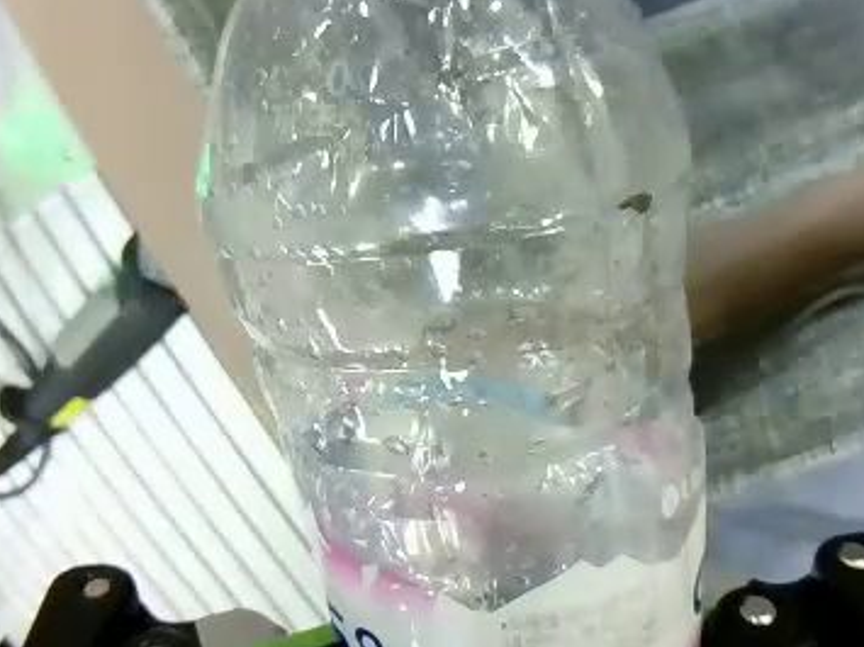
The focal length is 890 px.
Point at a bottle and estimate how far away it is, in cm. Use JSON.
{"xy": [444, 161], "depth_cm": 8.0}
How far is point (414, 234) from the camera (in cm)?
8.1
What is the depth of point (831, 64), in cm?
25.0
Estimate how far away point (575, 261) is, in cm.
8.4
